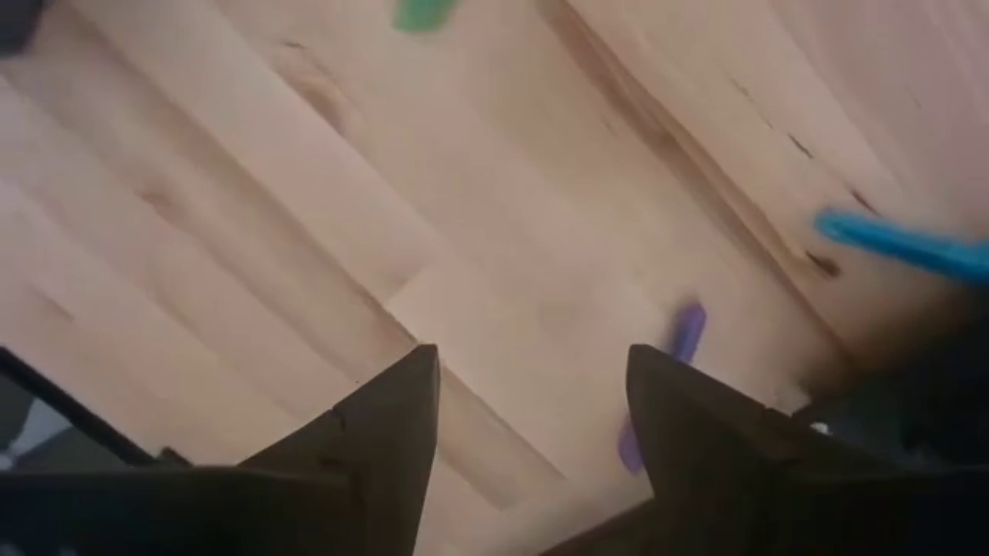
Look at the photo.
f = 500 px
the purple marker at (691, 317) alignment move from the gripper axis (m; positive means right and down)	(+0.072, +0.031)
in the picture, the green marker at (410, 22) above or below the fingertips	above
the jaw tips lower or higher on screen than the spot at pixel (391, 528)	higher
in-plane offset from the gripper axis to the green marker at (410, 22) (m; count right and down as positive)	(-0.040, -0.080)
